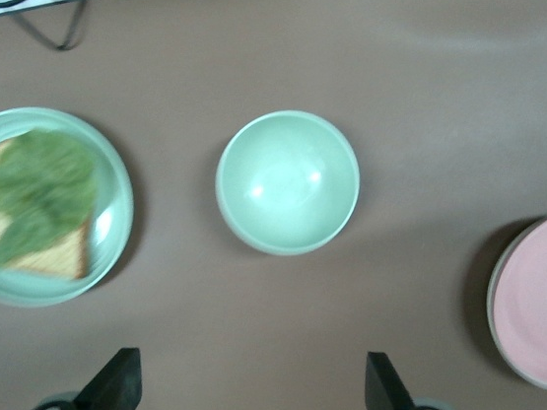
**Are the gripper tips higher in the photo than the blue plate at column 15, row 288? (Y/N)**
N.

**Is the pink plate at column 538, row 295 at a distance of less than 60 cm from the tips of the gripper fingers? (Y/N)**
Y.

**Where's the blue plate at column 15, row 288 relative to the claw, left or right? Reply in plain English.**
To center on the blue plate at column 15, row 288, the arm must translate left.

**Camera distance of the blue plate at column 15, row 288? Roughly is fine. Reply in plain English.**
Seen from the camera, the blue plate at column 15, row 288 lies at a depth of 40 cm.

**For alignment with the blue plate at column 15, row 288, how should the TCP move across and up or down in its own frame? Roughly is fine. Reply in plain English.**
Aligning the claw with the blue plate at column 15, row 288 in the tool frame takes 27 cm left and 2 cm down.

